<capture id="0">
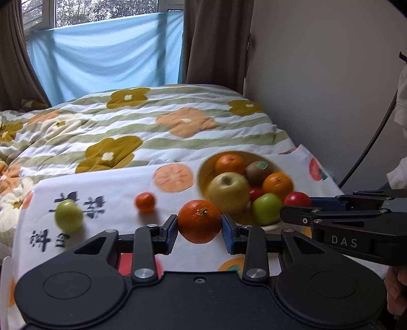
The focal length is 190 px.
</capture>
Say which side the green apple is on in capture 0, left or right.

left

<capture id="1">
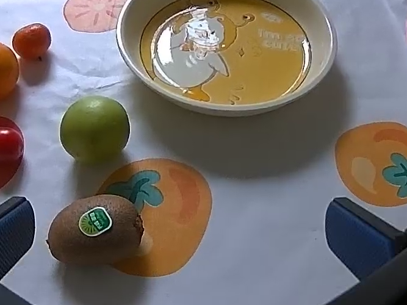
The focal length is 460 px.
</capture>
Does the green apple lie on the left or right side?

left

